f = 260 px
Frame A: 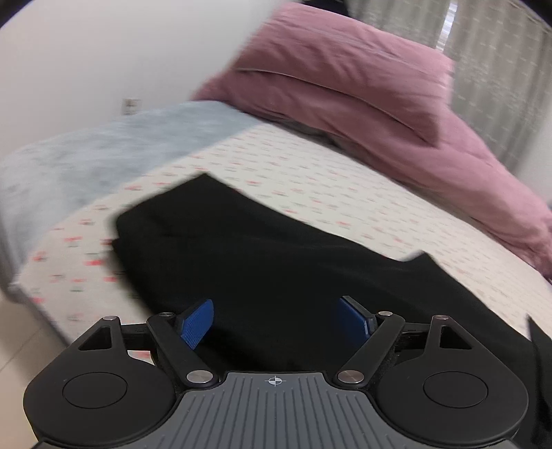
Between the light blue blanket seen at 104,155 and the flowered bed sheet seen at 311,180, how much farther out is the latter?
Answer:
roughly 15.9 cm
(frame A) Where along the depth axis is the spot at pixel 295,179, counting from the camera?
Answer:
roughly 45.8 cm
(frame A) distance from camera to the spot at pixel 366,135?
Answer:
roughly 62.3 cm
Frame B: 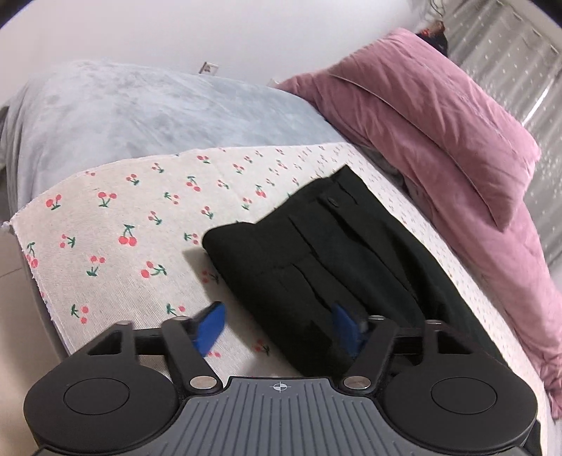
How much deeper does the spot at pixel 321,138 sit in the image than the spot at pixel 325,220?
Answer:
roughly 23.0 cm
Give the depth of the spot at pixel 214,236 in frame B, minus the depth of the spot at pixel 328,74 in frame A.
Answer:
-40.6 cm
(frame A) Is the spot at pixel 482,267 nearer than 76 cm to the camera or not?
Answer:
yes
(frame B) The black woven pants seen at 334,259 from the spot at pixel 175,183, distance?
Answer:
roughly 16.3 cm
